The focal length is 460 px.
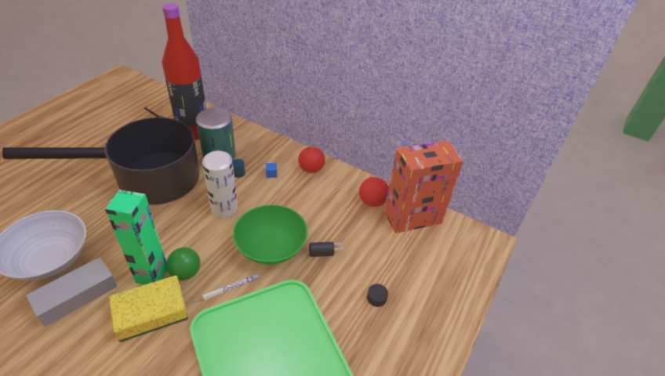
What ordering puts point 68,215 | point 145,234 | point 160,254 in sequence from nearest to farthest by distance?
point 145,234
point 160,254
point 68,215

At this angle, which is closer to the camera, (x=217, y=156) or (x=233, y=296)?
(x=233, y=296)

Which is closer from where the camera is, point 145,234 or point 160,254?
point 145,234

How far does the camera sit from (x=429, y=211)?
89.5 cm

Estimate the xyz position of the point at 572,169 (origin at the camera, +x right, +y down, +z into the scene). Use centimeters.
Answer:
(115.2, -8.8, 221.1)

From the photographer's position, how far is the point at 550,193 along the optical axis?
2083 mm

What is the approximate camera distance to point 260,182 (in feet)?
3.25

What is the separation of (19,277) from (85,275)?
0.09m

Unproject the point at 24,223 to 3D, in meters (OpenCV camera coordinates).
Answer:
(-0.550, 0.064, 0.825)

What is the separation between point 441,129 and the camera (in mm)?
1215

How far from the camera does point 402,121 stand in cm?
126.4

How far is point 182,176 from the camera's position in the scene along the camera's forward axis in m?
0.92

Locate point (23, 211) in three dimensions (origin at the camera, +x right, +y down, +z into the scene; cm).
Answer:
(-59.8, 4.6, 89.5)

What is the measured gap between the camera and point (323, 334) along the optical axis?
746 millimetres

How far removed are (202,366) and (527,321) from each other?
127.9 centimetres

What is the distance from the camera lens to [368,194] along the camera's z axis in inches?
36.39

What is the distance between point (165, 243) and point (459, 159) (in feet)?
1.84

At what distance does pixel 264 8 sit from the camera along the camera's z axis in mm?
1286

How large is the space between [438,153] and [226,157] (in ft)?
1.26

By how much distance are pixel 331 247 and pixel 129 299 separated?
1.137 ft

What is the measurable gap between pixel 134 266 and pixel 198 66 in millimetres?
447

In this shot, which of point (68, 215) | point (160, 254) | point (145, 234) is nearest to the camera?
point (145, 234)
